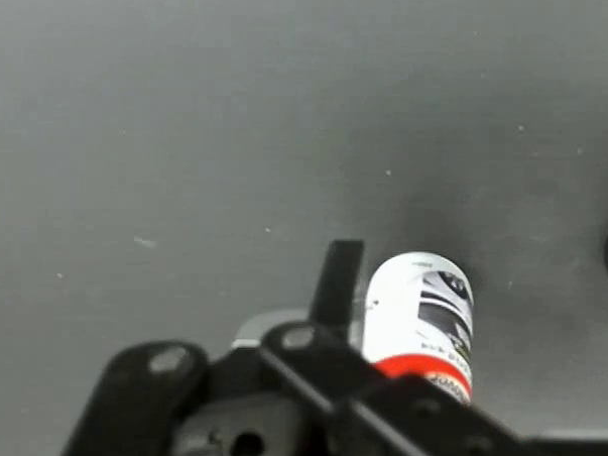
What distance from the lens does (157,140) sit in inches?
14.47

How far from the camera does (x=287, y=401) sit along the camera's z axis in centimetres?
11.0

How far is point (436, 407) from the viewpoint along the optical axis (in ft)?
0.301

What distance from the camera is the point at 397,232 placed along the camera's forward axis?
0.361 meters

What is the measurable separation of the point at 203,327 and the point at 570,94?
0.224 meters

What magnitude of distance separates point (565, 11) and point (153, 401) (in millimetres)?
262

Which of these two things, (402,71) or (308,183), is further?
(308,183)

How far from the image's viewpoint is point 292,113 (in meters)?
0.346

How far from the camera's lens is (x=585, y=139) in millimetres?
320

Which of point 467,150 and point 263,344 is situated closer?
point 263,344

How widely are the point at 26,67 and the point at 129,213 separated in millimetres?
82

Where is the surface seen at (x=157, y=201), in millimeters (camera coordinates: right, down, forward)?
(-70, -14, 382)

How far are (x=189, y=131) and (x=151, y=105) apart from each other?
0.067 feet

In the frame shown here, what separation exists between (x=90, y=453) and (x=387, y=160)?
26.5 centimetres

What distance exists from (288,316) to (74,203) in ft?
0.395

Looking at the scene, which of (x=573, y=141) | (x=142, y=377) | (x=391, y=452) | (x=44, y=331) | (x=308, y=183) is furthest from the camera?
(x=44, y=331)

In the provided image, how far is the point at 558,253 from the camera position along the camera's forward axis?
0.347m

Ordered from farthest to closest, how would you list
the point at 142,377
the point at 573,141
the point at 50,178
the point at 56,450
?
the point at 56,450, the point at 50,178, the point at 573,141, the point at 142,377

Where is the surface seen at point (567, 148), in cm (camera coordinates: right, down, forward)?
(12.0, -3.6, 32.4)

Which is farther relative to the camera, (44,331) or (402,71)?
(44,331)

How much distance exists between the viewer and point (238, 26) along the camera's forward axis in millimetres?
335

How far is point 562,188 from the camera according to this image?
0.332 metres

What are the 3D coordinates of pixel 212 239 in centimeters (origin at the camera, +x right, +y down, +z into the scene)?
(-4.4, 0.5, 38.5)
